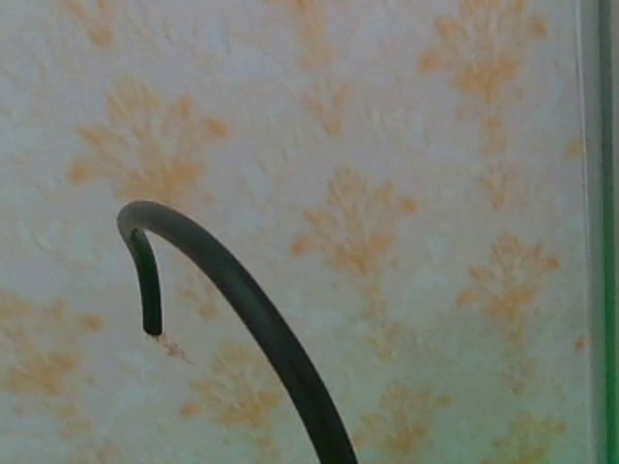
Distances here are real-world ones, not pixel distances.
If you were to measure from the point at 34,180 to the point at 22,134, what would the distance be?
0.68 inches

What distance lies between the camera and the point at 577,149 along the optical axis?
324 mm

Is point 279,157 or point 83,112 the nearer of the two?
point 83,112

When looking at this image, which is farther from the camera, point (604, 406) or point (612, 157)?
point (604, 406)

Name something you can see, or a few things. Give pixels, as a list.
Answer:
- single black cable [268, 339]

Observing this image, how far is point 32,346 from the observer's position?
285 mm

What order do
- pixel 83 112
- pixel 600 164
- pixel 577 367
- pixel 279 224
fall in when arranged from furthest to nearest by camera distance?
1. pixel 577 367
2. pixel 600 164
3. pixel 279 224
4. pixel 83 112

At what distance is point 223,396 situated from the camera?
12.73 inches

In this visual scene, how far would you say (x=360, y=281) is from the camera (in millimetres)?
319

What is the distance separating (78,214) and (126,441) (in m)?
0.11

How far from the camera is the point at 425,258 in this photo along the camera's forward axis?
1.065ft

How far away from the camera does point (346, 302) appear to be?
0.32 meters

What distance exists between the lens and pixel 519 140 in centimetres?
31.1

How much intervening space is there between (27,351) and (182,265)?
6.9 centimetres

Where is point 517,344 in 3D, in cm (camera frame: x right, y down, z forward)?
(11.4, 6.2, 36.8)

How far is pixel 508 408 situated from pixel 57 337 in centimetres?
24.5

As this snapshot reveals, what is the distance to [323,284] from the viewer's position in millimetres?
314

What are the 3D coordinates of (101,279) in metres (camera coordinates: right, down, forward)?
(-0.082, 0.019, 0.281)
